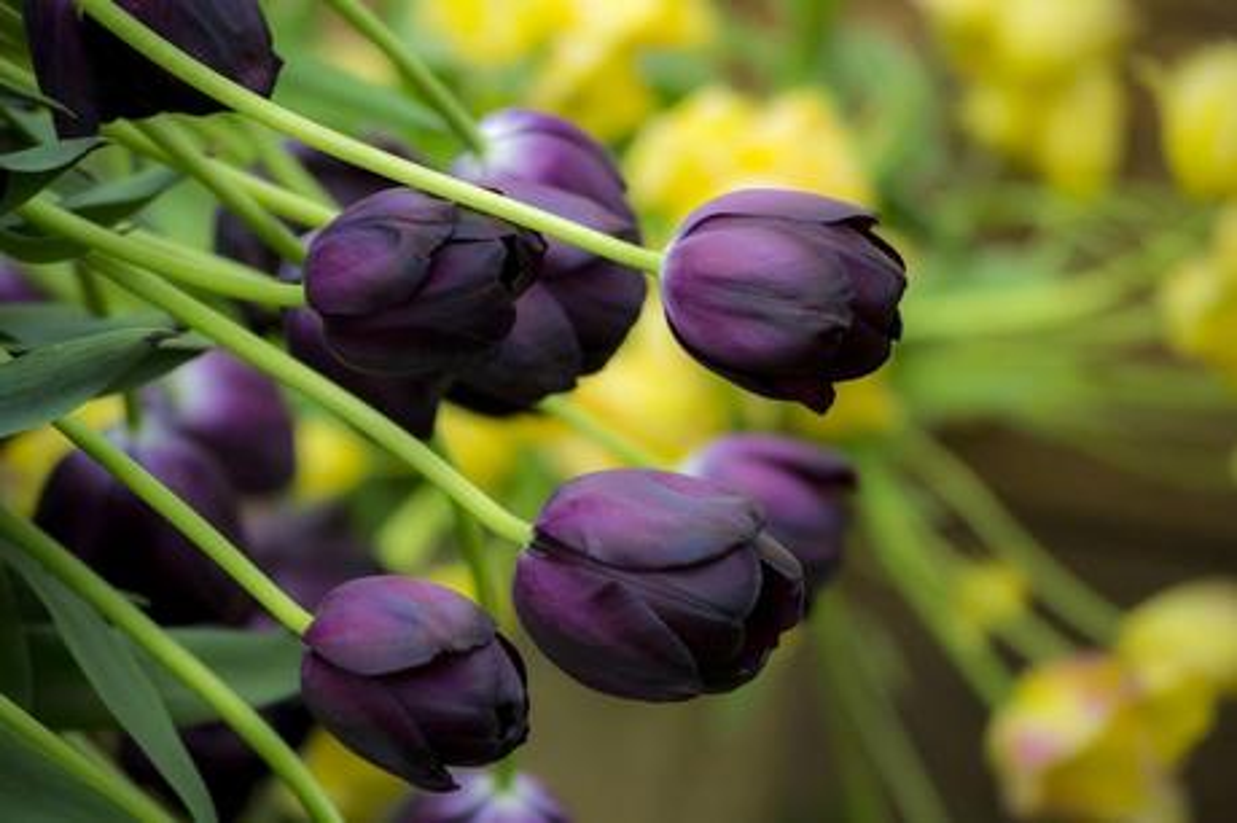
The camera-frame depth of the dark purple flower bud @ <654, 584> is 30.6 in.
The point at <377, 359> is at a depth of 31.1 in.
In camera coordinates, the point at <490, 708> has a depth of 30.6 in.
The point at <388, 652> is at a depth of 30.9 in.
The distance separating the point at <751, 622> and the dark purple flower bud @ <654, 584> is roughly 0.9 in.
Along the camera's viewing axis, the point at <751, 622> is 30.7 in out.
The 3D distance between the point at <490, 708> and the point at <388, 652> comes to 1.0 in.
